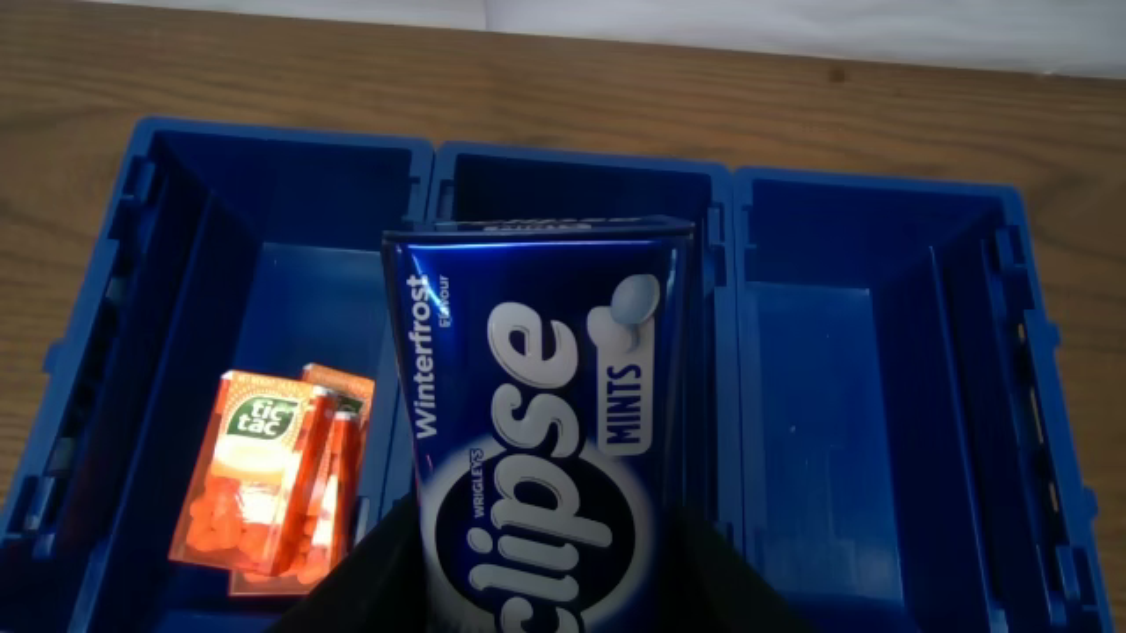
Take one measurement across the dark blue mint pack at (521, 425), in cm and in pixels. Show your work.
True size ≈ 3.2 cm
Endpoints: (412, 425), (671, 425)
Size in the image = 671 - 412 = 259 px
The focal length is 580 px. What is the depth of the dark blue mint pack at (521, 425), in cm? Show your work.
Depth = focal length × true size / size in the image = 580 × 3.2 / 259 = 7.2 cm
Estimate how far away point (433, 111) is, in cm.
29.5
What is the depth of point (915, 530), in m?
0.22
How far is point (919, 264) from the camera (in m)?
0.23
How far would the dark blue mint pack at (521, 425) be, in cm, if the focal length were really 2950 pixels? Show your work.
Depth = focal length × true size / size in the image = 2950 × 3.2 / 259 = 36.4 cm
